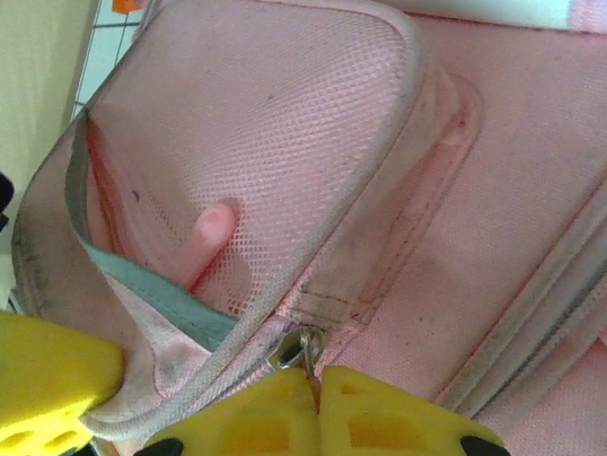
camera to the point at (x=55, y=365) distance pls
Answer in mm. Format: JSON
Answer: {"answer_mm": 124}
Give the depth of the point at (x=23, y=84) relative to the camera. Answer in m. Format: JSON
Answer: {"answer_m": 0.615}
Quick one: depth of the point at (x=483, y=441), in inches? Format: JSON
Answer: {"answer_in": 2.4}
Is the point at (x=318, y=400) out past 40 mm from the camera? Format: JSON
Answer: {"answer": true}
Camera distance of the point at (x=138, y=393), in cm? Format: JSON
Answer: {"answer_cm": 12.8}
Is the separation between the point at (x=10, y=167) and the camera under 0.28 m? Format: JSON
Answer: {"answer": false}
